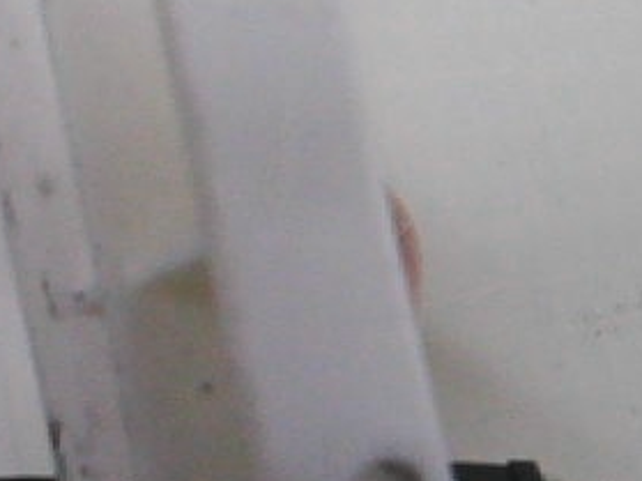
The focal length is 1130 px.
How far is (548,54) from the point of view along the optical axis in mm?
399

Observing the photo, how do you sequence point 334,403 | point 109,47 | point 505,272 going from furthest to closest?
point 505,272
point 109,47
point 334,403

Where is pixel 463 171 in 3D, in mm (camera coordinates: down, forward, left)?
(-22, 375, -46)

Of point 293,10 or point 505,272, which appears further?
point 505,272

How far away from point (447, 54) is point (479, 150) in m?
0.034

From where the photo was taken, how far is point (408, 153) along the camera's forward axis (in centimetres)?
37.0

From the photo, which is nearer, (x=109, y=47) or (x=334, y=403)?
(x=334, y=403)

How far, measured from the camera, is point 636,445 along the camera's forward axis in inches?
15.32

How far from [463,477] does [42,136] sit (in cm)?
4.8

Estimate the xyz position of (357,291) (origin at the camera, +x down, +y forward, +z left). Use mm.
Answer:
(3, 67, -2)

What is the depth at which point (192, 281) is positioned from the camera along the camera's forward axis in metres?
0.087

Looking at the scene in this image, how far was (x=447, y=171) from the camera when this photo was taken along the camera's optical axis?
0.371m

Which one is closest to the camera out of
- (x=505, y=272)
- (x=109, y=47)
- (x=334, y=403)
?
(x=334, y=403)

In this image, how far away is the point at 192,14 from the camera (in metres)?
0.068

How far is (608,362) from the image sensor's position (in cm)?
39.3

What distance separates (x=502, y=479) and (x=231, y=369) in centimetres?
4.1

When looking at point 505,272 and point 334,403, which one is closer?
point 334,403

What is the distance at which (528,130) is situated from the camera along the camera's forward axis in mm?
392

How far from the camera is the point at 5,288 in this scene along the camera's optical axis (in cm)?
21.0

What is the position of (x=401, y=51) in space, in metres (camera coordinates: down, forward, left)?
(-0.061, 0.372, -0.026)
